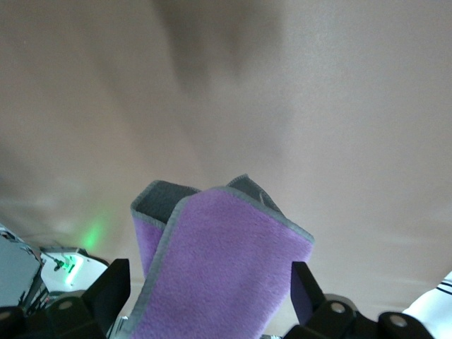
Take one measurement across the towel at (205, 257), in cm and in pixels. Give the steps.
True size ~ 13.1 cm
Edge pixels: (142, 257), (308, 257)
Size in the image = 308 - 142 = 166 px
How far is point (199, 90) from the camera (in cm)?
36.4
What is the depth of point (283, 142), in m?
0.411
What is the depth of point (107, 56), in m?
0.342
